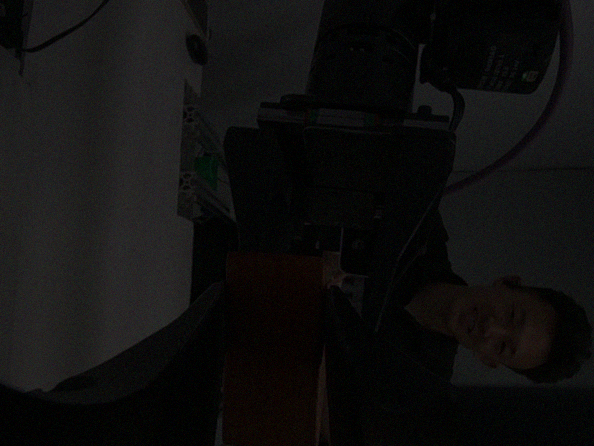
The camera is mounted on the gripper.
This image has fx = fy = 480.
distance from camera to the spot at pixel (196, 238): 0.965 m
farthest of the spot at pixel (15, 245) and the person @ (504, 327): the person @ (504, 327)
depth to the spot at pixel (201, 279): 0.978 m
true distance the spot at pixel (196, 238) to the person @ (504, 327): 0.743 m
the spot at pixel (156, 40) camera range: 0.700 m
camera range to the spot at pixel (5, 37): 0.375 m
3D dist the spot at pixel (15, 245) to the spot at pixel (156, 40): 0.403 m
